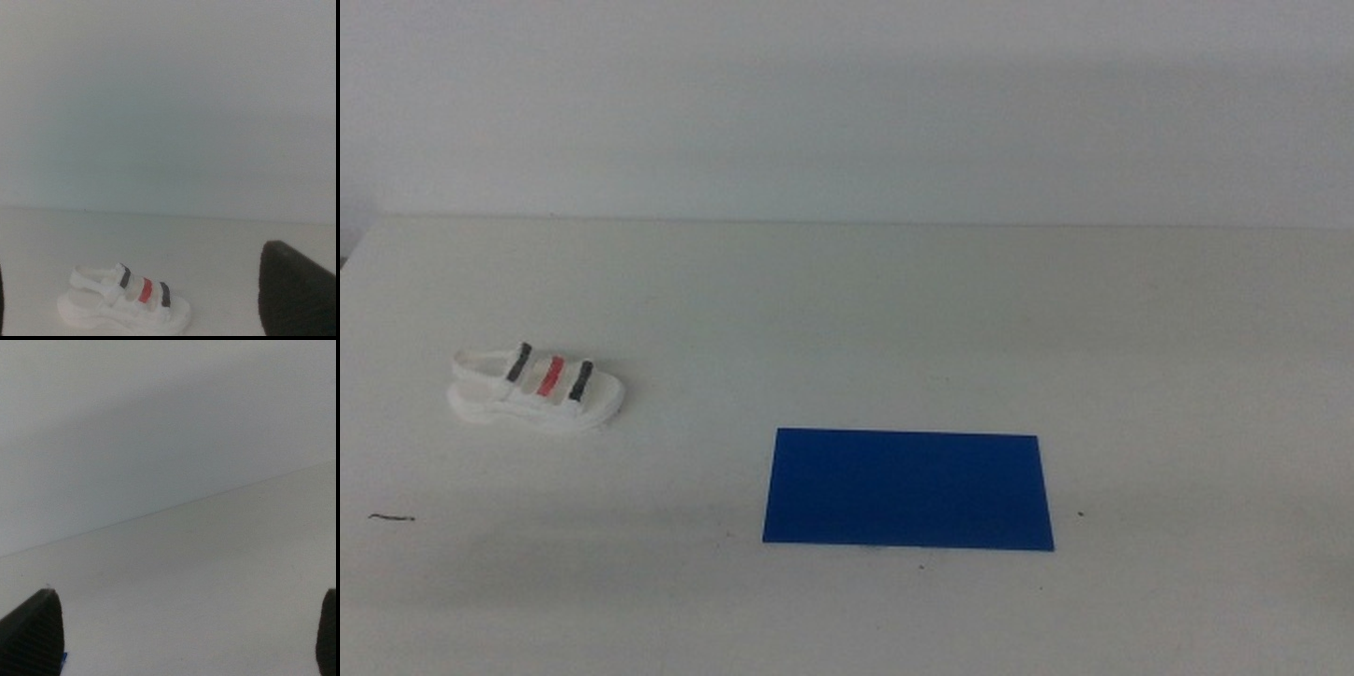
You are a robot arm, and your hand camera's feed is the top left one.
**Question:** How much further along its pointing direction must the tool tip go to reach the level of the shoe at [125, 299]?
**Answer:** 231 mm.

